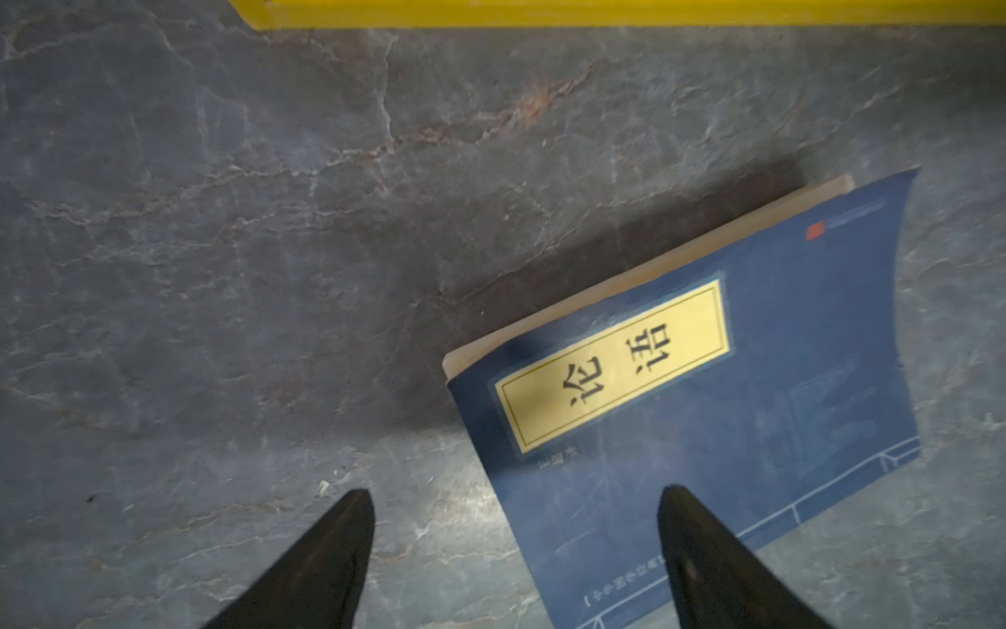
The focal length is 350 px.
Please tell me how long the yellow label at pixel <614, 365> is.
9.1 cm
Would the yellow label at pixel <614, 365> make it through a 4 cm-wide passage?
Yes
